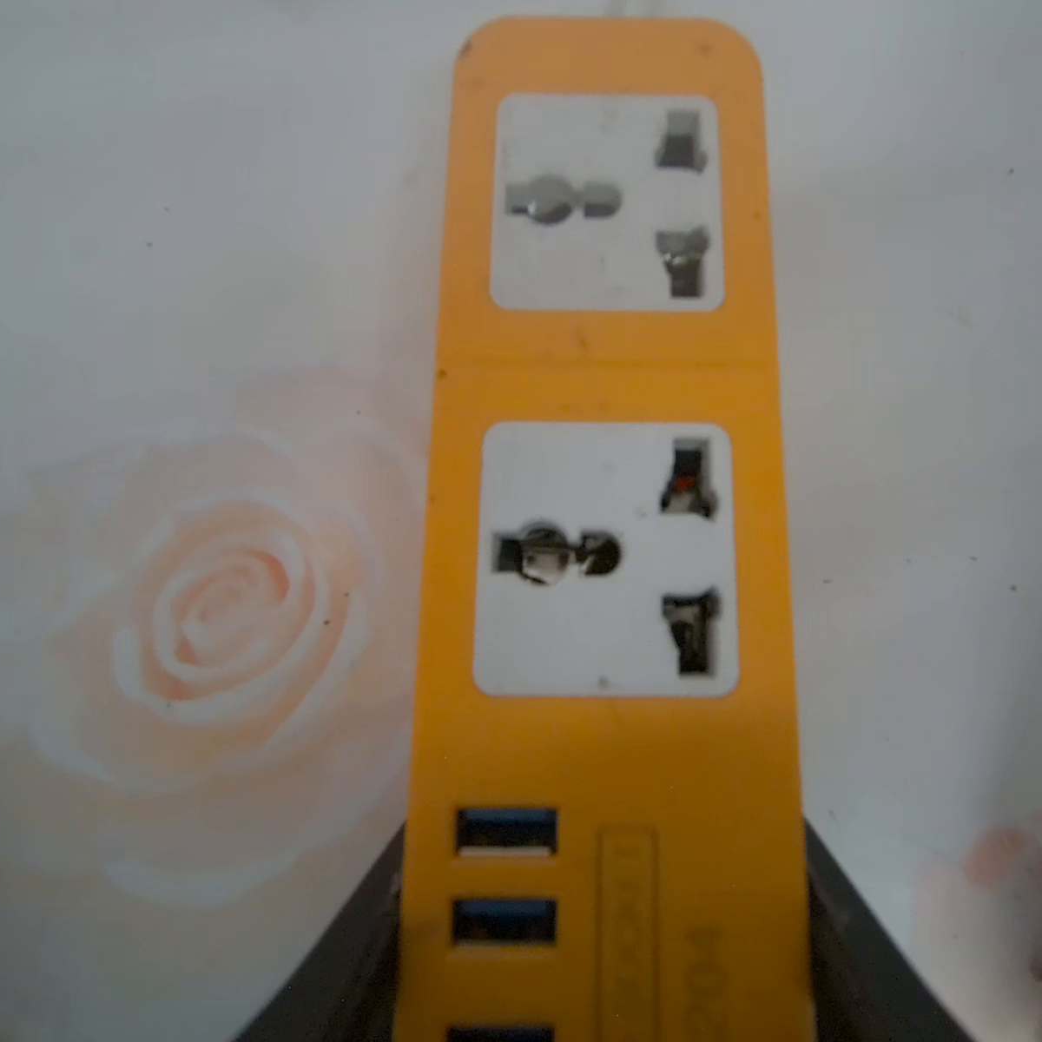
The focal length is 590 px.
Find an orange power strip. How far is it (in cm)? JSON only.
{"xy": [604, 899], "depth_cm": 6.7}
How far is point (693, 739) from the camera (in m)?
0.071
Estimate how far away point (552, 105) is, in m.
0.089
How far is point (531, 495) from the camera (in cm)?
7.7
